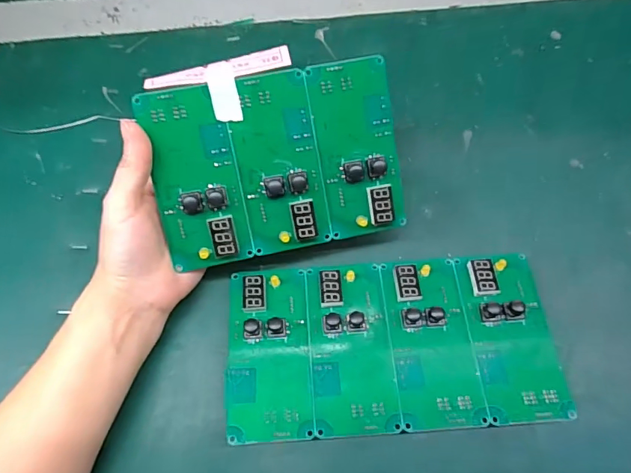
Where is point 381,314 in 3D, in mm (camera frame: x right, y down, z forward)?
(42, 50, 288)

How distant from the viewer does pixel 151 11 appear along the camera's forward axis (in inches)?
15.53

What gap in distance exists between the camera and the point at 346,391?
266mm

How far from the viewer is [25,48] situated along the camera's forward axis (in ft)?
1.257

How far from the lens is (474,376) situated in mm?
267

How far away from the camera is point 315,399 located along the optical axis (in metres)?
0.264

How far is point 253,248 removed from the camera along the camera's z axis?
0.281 m

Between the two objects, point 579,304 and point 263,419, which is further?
point 579,304

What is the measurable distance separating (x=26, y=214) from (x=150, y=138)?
0.471 feet

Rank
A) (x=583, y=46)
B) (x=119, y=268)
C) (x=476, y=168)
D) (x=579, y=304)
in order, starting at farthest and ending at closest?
(x=583, y=46) → (x=476, y=168) → (x=579, y=304) → (x=119, y=268)

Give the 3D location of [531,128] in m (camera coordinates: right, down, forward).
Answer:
(0.165, -0.083, 0.343)

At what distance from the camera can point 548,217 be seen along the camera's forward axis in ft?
1.059

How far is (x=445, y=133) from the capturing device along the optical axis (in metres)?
0.345

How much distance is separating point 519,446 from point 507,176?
18.3 cm

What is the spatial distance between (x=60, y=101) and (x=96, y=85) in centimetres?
3.1

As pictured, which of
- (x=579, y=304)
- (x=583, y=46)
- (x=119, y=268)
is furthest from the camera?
(x=583, y=46)

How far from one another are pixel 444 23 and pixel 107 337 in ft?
1.161

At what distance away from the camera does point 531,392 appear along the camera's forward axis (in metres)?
0.263

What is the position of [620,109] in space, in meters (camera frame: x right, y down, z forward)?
(0.237, -0.099, 0.348)

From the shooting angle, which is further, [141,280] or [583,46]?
[583,46]

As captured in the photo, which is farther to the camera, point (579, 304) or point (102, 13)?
point (102, 13)

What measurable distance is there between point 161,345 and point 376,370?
138 mm

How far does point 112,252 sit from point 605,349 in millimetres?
308
